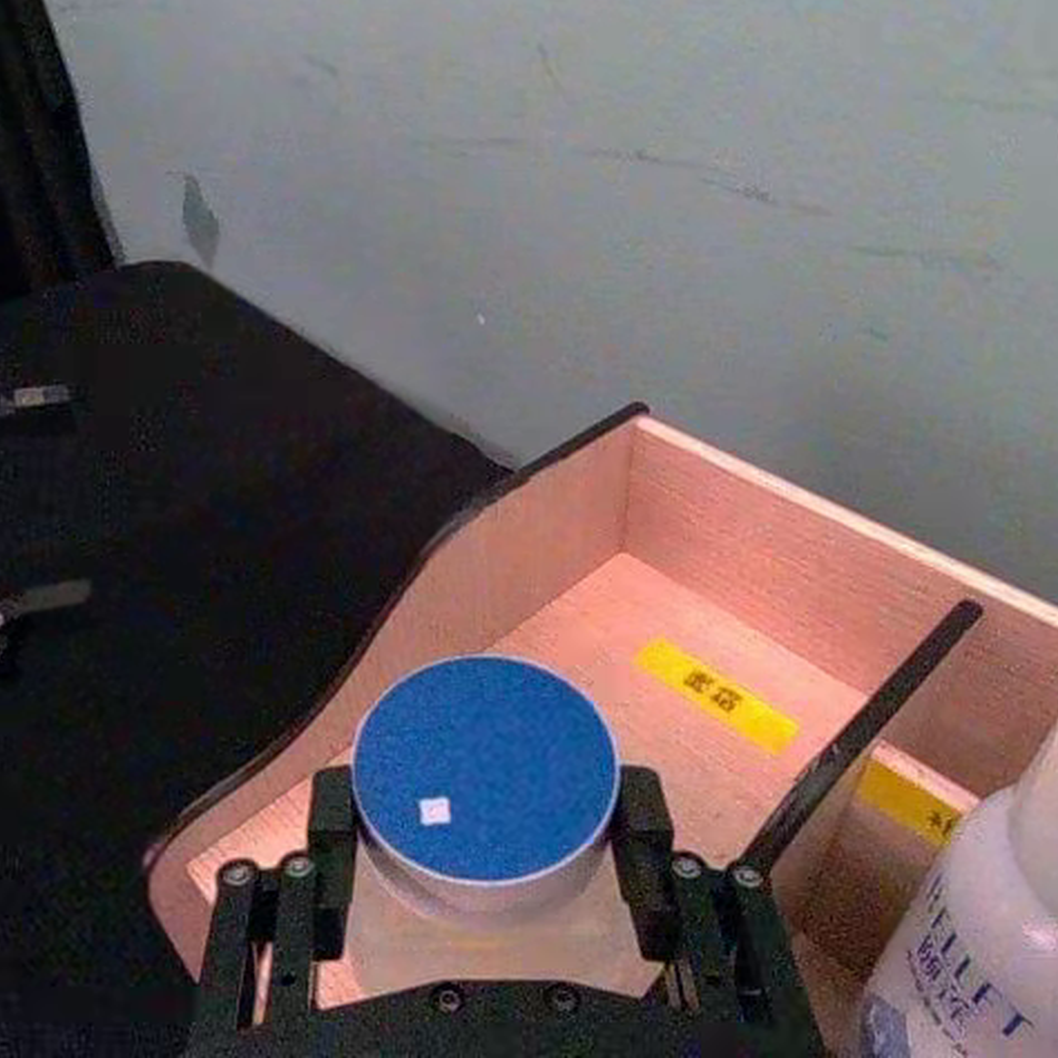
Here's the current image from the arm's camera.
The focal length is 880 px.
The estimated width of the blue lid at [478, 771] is 4 centimetres.
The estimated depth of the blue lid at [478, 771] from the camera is 15 centimetres.
